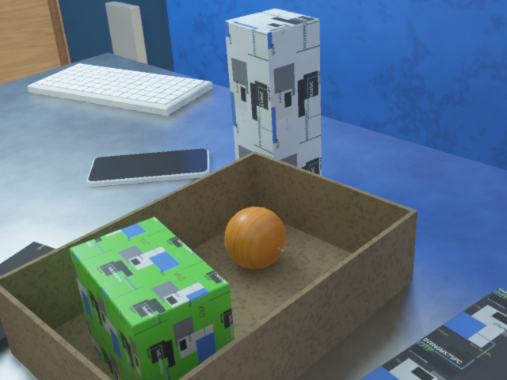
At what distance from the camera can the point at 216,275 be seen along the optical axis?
453 mm

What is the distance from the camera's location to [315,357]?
1.680 ft

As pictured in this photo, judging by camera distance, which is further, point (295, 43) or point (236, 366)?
point (295, 43)

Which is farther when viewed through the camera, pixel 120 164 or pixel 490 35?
pixel 490 35

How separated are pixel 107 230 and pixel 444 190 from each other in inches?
15.36

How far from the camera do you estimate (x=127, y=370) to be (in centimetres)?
46.1

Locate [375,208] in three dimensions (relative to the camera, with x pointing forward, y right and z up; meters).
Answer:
(0.593, 0.112, -0.017)

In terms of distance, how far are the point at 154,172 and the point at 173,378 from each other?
1.302 ft

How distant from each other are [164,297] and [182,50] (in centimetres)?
106.5

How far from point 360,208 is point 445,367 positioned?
0.175m

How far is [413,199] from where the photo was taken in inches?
28.72

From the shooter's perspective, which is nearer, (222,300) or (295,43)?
(222,300)

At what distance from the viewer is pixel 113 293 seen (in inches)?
17.44

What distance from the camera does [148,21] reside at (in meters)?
3.081

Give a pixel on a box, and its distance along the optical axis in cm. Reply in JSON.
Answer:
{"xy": [151, 302], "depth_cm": 43.1}

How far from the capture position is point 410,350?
50.0cm

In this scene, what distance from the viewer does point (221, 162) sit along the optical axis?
84.2 centimetres

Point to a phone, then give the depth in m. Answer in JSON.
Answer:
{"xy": [149, 168], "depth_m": 0.822}

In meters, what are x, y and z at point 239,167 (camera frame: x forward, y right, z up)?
(0.675, -0.014, 0.024)
